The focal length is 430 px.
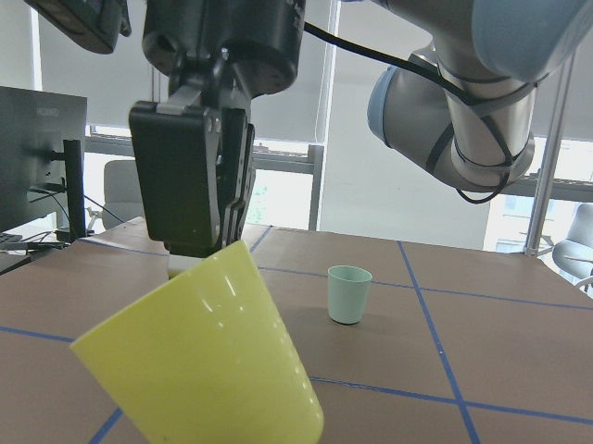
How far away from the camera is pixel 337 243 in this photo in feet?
4.019

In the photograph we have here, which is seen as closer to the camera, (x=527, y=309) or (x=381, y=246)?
(x=527, y=309)

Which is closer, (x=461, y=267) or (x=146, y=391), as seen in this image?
(x=146, y=391)

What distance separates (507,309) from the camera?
34.63 inches

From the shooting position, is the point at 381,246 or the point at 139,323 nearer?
the point at 139,323

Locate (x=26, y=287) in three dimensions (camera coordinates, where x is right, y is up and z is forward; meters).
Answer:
(-0.480, -0.113, 0.762)

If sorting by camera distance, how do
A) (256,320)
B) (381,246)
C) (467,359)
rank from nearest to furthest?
(256,320), (467,359), (381,246)

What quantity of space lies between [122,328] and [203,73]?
10.4cm

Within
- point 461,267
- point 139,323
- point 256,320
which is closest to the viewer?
point 139,323

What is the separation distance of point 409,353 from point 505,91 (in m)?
0.460

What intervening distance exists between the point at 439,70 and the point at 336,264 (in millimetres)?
720

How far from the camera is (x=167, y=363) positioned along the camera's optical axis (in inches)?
5.87

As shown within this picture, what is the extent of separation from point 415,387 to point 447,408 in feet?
0.164

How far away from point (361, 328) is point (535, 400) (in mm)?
268

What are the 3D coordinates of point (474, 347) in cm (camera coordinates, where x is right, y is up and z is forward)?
(29.4, -20.4, 70.9)

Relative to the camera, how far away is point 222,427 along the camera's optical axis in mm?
159

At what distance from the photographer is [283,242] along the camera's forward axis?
46.62 inches

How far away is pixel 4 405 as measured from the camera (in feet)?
1.541

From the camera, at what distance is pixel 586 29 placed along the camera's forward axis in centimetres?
23.0

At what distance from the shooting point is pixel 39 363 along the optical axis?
21.79 inches

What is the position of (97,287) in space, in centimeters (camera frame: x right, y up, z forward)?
(-36.8, -11.8, 79.5)

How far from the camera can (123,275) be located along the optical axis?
860mm

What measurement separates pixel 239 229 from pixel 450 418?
0.419 metres
